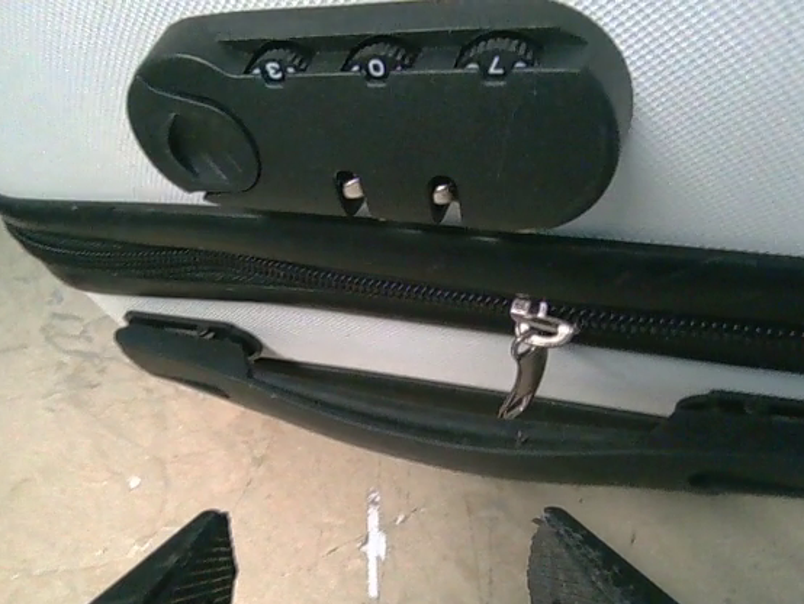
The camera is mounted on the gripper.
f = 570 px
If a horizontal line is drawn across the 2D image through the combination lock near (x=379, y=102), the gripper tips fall below it.
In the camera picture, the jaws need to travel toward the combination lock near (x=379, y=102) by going up.
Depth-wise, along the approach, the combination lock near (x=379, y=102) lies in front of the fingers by 0.7 inches.
